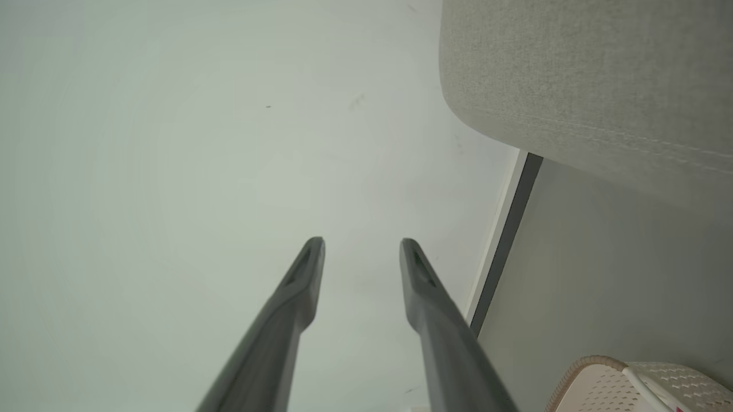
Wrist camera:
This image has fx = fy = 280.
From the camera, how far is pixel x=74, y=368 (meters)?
0.607 m
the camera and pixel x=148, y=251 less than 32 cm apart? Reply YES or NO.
NO
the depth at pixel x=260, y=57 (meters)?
0.476 m
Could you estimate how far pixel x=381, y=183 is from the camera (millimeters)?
586 mm
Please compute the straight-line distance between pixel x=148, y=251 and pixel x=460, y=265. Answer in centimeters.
68.4 cm
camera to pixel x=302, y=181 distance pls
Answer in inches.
21.9 in
